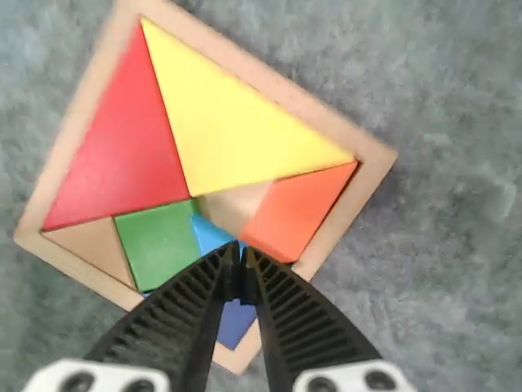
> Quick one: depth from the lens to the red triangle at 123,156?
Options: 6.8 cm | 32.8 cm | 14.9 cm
14.9 cm
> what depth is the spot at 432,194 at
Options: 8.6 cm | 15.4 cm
15.4 cm
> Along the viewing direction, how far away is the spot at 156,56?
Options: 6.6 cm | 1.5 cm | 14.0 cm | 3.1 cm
14.0 cm
